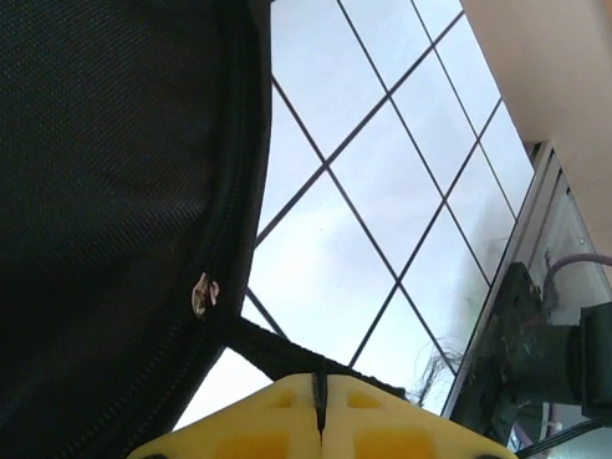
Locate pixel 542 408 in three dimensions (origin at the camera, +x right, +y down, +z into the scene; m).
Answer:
(0.221, 0.167, 0.456)

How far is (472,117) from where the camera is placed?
46.7 cm

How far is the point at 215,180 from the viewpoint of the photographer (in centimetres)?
19.2

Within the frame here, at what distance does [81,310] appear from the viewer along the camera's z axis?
0.152 m

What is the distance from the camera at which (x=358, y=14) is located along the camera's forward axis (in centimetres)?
36.1

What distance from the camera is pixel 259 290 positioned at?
0.261m

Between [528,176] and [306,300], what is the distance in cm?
37.5

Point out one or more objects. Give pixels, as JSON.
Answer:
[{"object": "zip", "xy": [244, 147]}, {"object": "thin black strip", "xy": [287, 356]}]

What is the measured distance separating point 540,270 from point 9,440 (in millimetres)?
516

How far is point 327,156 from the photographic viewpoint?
0.313 meters

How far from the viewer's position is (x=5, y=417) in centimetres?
13.5

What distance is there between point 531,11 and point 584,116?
5.47 inches

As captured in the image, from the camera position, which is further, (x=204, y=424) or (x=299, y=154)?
(x=299, y=154)

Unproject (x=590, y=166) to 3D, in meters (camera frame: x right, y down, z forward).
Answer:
(0.353, -0.079, 0.603)

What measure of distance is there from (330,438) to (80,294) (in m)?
0.110

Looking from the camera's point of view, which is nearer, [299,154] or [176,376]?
[176,376]

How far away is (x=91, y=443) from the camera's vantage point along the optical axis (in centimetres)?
14.3
